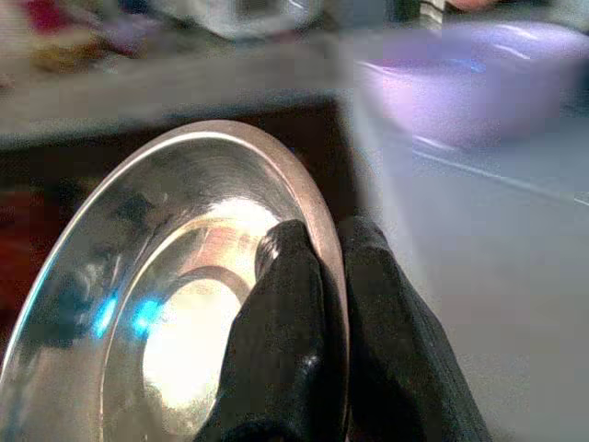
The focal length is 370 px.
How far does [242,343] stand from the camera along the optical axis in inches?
2.39

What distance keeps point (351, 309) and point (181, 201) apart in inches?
4.25

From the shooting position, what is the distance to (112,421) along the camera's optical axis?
147 millimetres

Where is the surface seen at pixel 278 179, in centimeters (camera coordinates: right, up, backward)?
(-0.4, 1.0, -10.0)

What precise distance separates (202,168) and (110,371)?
0.315 ft

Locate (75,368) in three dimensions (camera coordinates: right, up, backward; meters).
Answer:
(-0.092, -0.063, -0.154)

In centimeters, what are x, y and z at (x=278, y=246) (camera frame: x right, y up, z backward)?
(-0.4, -0.6, -8.2)

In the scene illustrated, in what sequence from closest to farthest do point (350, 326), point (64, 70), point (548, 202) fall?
point (350, 326), point (548, 202), point (64, 70)

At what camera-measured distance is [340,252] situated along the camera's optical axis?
0.08 m

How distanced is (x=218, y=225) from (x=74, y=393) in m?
0.09

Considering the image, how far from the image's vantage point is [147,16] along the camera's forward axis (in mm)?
967

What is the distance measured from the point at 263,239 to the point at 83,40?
1.00 m

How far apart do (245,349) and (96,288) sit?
130 mm

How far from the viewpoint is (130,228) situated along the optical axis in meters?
0.16

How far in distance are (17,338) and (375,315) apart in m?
0.16

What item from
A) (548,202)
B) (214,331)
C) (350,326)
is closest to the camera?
(350,326)

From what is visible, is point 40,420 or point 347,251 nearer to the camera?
point 347,251

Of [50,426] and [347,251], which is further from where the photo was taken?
[50,426]

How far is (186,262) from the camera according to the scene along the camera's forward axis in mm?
157

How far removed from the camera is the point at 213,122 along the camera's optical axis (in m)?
0.12

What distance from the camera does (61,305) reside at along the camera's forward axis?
15.9 centimetres

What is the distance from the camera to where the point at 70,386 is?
0.15 meters

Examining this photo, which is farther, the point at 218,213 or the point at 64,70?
the point at 64,70
